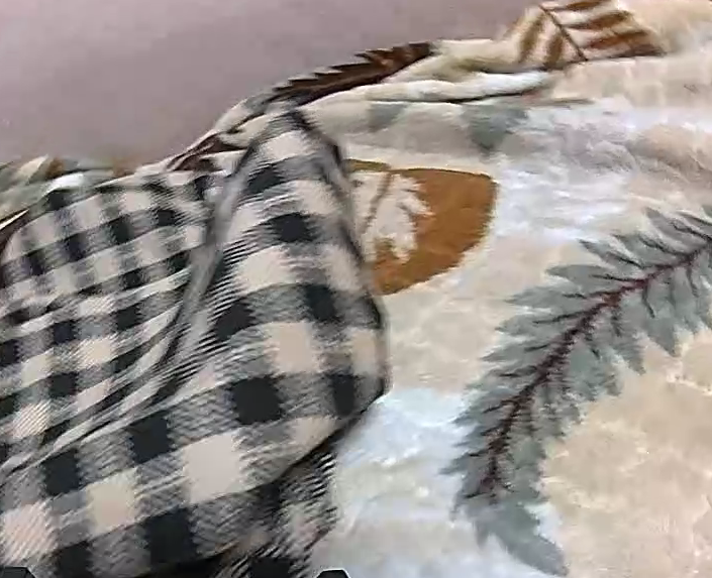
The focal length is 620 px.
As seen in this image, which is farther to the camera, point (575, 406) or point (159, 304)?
point (159, 304)

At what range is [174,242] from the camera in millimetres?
303

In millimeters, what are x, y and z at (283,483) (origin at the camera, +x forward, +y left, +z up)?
(181, 21, -59)

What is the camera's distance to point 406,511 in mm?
179

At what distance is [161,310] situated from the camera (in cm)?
26.7

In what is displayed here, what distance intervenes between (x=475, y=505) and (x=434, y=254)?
13.1cm

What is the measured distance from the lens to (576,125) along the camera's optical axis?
0.331m

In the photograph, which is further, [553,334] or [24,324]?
[24,324]

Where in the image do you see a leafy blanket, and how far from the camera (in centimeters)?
(688,382), 20.0 centimeters

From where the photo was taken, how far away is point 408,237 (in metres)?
0.298

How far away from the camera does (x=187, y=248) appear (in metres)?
0.298

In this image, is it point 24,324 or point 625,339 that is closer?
point 625,339

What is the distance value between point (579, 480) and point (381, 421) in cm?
7.2

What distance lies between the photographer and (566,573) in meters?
0.158

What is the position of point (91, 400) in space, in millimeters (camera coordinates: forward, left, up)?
(236, 108, -45)

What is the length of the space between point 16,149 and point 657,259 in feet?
1.546

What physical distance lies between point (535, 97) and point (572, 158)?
81 millimetres

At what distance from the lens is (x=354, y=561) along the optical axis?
0.549 ft
